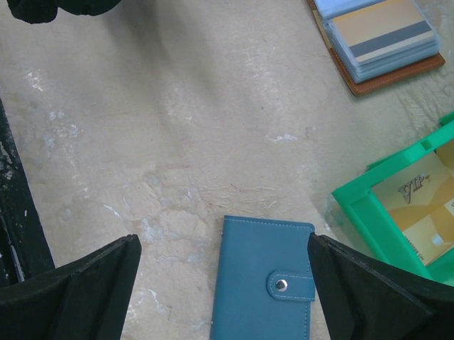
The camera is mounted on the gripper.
- The gripper tips — how far from the tan card holder at (434,61) (millimetres)? A rough figure will do.
- 290 millimetres.
